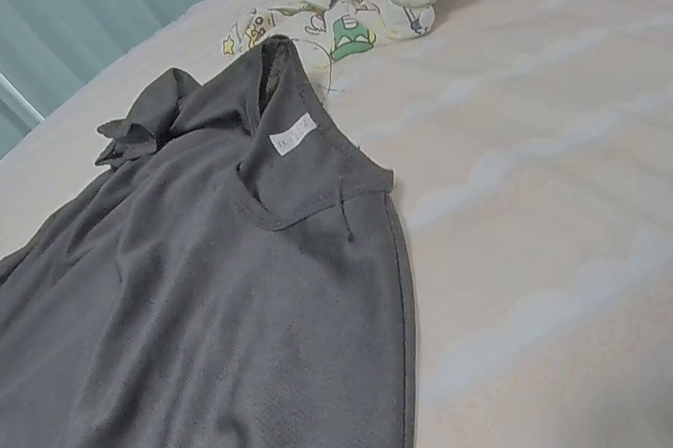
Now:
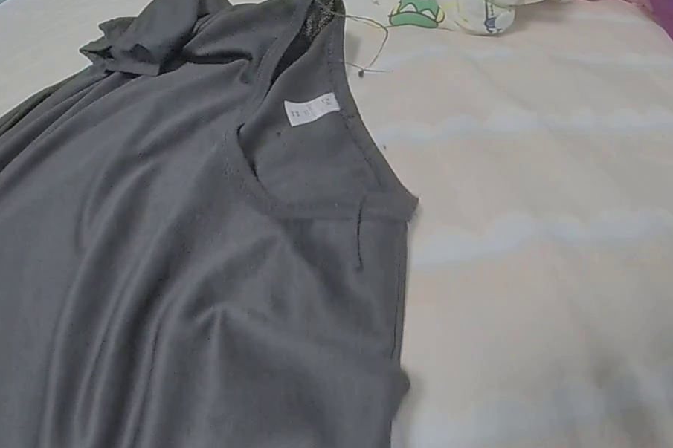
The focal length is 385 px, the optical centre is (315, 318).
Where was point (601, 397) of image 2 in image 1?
[630, 269]
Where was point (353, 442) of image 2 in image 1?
[398, 386]
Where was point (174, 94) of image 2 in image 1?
[175, 163]
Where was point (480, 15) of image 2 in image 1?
[404, 22]
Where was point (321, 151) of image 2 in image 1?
[310, 165]
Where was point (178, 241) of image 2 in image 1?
[198, 274]
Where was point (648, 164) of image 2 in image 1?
[596, 75]
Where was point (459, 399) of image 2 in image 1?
[490, 315]
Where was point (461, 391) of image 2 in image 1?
[489, 308]
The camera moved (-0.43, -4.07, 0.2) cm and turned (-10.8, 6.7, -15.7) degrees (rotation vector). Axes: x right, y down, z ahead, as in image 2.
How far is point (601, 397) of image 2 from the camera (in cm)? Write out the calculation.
Match in image 1: (630, 269)
Lens distortion: too large to triangulate
Depth by eye ≈ 12.4 cm
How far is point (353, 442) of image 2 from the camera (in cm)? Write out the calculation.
Match in image 1: (398, 386)
Lens distortion: small
With the camera's turn undone = (398, 386) rotated by (10.8, -6.7, 15.7) degrees = (340, 326)
Shift in y = 326 - 442 = -116 px
Pixels from centre = 326 - 318 = 8 px
Depth = (focal length · move down - pixels from centre · move ahead) / shift = (385 · (-4.07) - 8 · 0.2) / (-116) = (-1566.95 - 1.6) / (-116) = -1568.55 / (-116) = 13.5 cm
